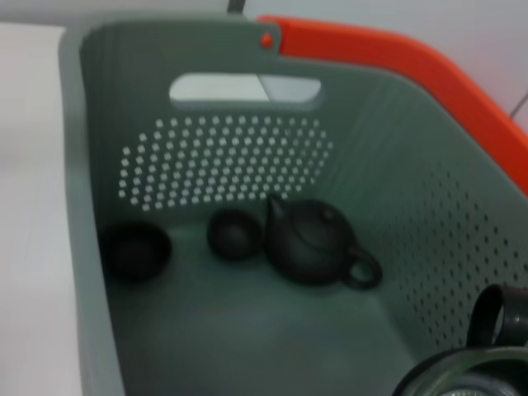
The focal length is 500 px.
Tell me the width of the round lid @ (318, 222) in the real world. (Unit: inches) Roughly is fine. about 2 in
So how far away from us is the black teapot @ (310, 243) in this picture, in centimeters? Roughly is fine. about 40 cm
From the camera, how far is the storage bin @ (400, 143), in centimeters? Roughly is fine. about 38 cm
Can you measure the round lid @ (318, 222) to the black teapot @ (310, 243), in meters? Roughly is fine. about 0.02 m
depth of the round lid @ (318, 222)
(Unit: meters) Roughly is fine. about 0.41 m
